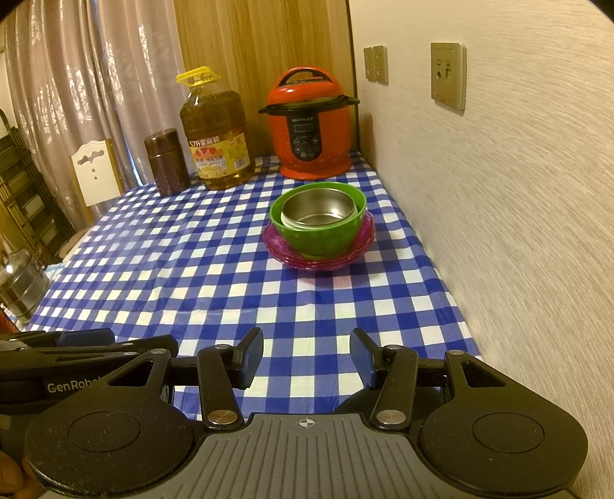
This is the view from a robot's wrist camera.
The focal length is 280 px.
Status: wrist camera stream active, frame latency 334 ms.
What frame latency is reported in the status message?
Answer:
The reported frame latency is 334 ms.
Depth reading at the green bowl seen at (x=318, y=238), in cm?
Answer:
40.1
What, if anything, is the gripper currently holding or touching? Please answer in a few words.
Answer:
Nothing; the gripper is empty.
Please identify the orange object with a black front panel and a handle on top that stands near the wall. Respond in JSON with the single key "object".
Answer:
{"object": "electric pressure cooker"}
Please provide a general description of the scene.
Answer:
A table with a blue and white checkered cloth stands against a light textured wall, holding a stack of bowls, an orange electric cooker, a large bottle of amber liquid and a dark cylindrical container. Curtains and a white chair are visible on the left. A black robotic gripper occupies the foreground.
